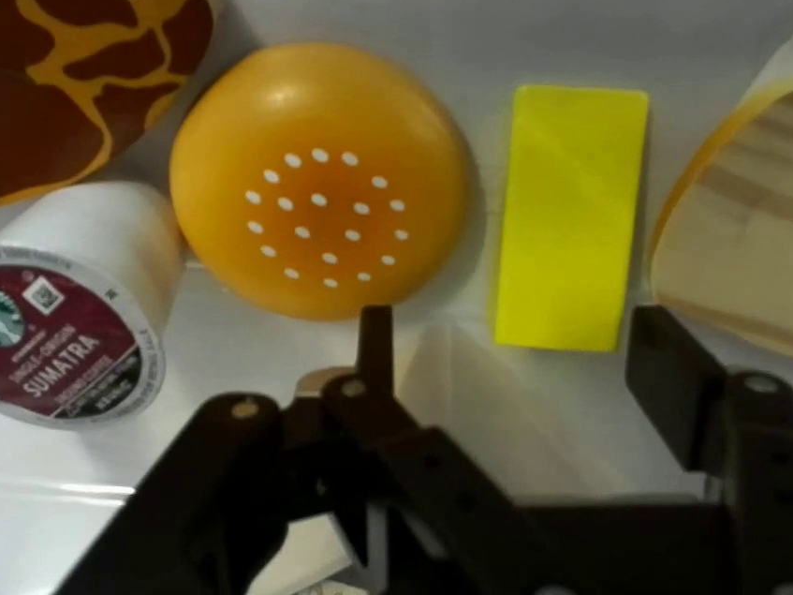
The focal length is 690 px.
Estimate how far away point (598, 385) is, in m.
0.207
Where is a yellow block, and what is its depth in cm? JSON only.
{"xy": [578, 125], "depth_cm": 15.4}
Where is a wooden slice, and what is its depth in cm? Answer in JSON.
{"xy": [16, 57], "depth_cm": 14.6}
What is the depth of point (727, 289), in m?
0.170
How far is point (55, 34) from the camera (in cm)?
14.3
